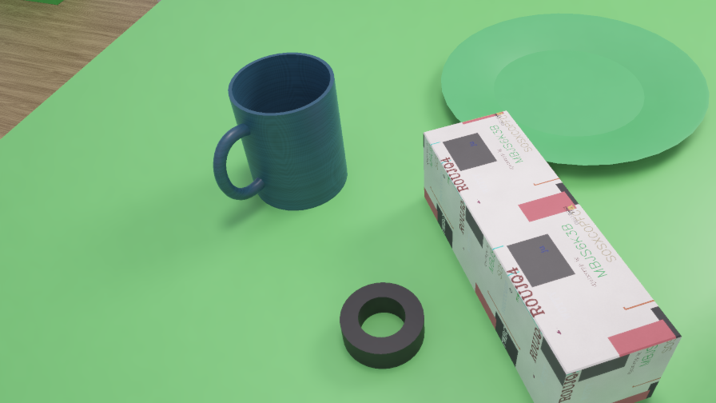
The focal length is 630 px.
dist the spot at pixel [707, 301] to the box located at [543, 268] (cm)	14.2
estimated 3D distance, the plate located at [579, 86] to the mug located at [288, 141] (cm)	30.0
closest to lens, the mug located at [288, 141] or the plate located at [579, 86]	mug
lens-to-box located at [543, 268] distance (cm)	37.6
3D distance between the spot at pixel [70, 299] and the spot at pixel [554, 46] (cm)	51.0
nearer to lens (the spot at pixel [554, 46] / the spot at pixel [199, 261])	spot at pixel [199, 261]
